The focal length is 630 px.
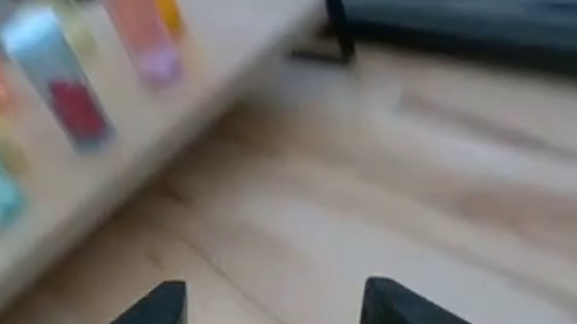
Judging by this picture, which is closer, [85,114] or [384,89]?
[85,114]

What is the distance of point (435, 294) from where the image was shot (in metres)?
0.23

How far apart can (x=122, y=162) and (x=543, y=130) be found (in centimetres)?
18.8

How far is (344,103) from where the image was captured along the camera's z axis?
34.6 centimetres

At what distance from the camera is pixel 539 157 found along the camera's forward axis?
27.5cm

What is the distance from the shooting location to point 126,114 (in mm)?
314

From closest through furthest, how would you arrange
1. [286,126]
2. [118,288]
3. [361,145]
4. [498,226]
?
1. [498,226]
2. [118,288]
3. [361,145]
4. [286,126]

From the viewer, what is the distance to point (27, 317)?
283mm

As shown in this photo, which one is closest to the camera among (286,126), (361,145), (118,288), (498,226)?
(498,226)

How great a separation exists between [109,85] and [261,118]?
0.09 metres

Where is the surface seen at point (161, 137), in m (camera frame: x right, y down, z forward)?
(-0.061, -0.011, 0.294)

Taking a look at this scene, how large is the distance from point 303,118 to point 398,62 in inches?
2.53

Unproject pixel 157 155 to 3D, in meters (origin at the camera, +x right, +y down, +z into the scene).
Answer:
(-0.063, -0.003, 0.295)

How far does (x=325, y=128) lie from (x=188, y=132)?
0.07m

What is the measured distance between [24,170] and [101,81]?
0.08 metres

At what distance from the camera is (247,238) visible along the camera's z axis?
28.5cm

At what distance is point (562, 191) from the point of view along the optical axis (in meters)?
0.26

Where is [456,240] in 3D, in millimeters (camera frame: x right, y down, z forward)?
(65, 31, 253)

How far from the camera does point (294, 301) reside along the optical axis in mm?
249

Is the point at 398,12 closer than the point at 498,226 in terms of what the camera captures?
No

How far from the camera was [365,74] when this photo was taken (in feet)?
1.19

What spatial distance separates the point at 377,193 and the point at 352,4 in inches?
5.87

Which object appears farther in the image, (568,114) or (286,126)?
(286,126)
